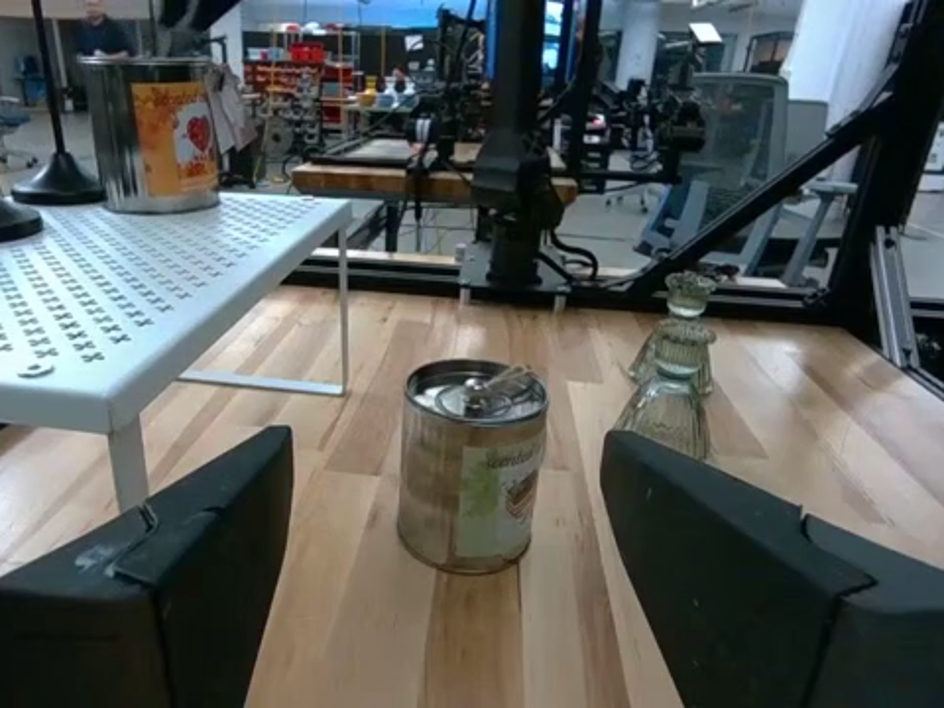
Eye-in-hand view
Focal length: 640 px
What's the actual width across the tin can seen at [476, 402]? Close to 68 mm.
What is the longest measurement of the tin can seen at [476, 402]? I'd guess 111 mm.
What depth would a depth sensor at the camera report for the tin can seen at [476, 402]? It's about 316 mm away.
